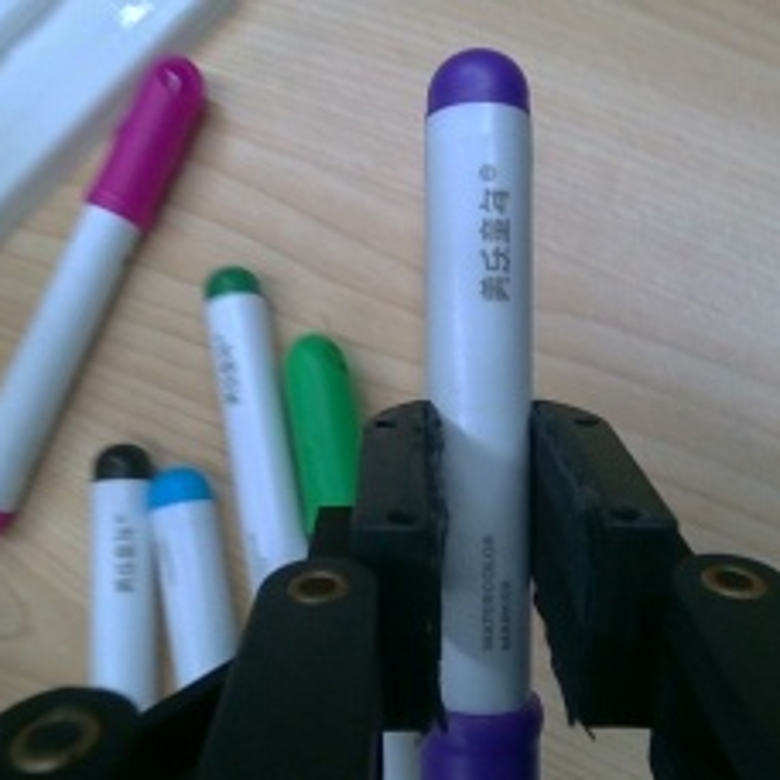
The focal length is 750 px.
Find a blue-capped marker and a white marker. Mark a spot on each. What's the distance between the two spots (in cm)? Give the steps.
Blue-capped marker: pixel (183, 504), depth ≈ 17.5 cm
White marker: pixel (121, 203), depth ≈ 19.2 cm
Offset in the image plane ≈ 7.9 cm
Depth offset = 19.2 - 17.5 = 1.7 cm
Distance = sqrt(offset in the image plane^2 + depth offset^2) = sqrt(7.9^2 + 1.7^2) = 8.1 cm
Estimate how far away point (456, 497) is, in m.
0.096
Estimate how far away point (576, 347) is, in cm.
18.1
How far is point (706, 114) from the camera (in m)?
0.187
